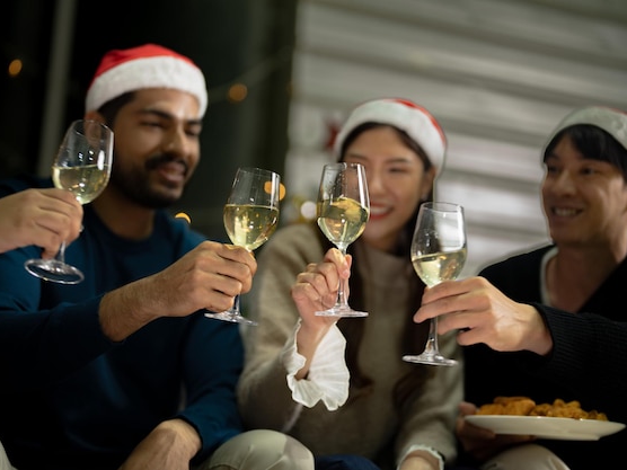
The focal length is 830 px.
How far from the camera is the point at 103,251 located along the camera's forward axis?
2021 millimetres

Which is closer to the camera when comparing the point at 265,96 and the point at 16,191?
the point at 16,191

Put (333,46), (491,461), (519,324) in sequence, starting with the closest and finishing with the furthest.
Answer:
1. (519,324)
2. (491,461)
3. (333,46)

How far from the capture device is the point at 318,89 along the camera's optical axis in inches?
158

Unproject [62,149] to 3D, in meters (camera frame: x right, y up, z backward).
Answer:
(-0.48, 0.16, -1.59)

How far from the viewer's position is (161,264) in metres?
2.08

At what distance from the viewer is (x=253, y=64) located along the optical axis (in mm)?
3519

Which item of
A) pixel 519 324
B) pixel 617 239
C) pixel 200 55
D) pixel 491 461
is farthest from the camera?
pixel 200 55

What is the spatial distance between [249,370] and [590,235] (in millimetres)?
981

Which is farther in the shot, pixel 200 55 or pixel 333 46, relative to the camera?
pixel 333 46

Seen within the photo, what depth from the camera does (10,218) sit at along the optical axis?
150 cm

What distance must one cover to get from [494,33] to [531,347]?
311 centimetres

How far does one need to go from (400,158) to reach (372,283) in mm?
341

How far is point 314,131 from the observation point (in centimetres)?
400

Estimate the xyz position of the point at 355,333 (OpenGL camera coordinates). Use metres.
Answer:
(0.11, -0.25, -2.09)

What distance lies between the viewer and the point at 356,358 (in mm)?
2074

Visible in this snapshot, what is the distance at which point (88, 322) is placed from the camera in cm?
158

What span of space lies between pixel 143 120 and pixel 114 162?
139 mm

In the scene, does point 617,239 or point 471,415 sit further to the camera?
point 617,239

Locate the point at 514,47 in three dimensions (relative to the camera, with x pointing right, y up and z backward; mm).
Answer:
(1087, 1011, -4482)

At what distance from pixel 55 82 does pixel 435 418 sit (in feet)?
7.33

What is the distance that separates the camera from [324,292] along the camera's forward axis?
1571mm

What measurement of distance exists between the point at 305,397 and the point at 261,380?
0.46 ft
